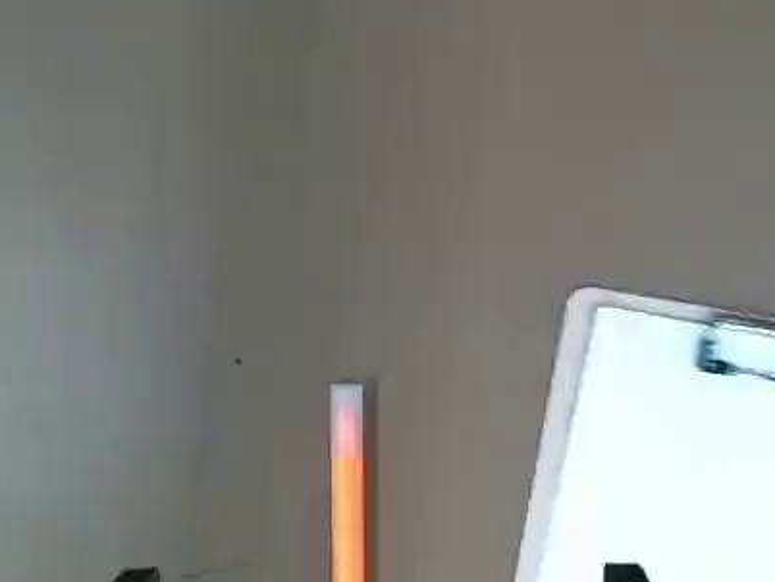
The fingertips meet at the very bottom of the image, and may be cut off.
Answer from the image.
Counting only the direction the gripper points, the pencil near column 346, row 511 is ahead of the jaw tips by 21.3 centimeters.
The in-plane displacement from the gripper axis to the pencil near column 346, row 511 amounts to 3.5 centimeters to the left and 7.3 centimeters down.
